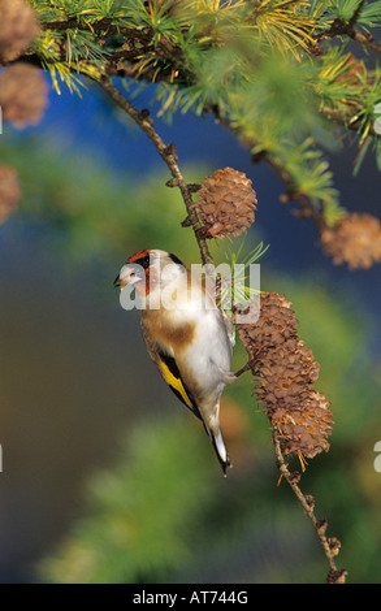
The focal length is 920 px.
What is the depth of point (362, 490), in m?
0.535
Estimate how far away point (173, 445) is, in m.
0.548
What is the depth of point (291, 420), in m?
0.366
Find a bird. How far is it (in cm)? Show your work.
Pixel: (182, 336)
Edges: (148, 250), (229, 466)
Span in the image = sqrt((229 - 148)**2 + (466 - 250)**2) = 231 px
Physical span ~ 11.4 cm
Distance = focal length * physical span / span in the image = 920 * 11.4 / 231 = 45.4 cm
